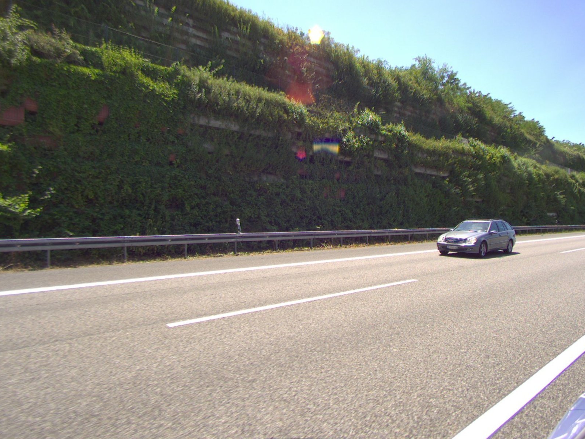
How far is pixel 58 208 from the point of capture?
40.9ft

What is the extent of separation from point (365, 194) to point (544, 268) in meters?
13.6

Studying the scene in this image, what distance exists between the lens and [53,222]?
1263 centimetres

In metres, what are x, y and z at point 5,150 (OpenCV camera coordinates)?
(-8.90, -2.06, 11.45)

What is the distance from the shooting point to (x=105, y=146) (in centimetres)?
1427

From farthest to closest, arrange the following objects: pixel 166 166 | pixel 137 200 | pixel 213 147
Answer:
pixel 213 147 → pixel 166 166 → pixel 137 200

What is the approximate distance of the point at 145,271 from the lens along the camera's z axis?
939cm

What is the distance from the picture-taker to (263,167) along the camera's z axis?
19196mm

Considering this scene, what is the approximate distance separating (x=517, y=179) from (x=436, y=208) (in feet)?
59.3

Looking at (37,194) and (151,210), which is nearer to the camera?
(37,194)

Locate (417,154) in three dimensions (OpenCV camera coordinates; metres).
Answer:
(9.78, -4.87, 28.00)

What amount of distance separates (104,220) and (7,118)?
447cm

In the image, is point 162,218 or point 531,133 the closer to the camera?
point 162,218

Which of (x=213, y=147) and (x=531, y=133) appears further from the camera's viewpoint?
(x=531, y=133)

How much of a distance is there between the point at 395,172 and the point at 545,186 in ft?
106

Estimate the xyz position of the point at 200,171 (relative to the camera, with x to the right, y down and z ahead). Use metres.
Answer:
(-4.18, -2.12, 16.61)

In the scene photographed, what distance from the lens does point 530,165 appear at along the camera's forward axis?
4301cm

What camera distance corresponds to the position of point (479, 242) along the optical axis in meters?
13.5

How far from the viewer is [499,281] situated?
8.26 meters

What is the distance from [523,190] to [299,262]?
39023mm

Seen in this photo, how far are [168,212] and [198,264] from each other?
4.50 meters

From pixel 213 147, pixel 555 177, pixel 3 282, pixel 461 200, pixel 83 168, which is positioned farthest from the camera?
pixel 555 177

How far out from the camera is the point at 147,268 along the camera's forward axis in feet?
32.4
